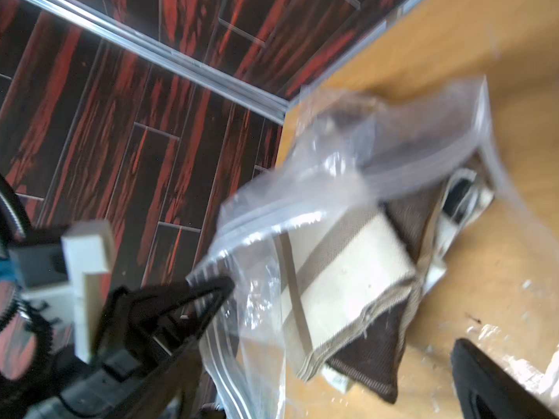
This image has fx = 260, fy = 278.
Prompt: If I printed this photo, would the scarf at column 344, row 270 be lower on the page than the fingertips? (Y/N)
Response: N.

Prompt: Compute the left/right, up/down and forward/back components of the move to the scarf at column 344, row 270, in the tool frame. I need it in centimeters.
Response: You'd move 2.7 centimeters right, 8.6 centimeters down and 15.0 centimeters forward.

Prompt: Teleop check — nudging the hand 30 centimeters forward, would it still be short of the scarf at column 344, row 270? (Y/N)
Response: N.

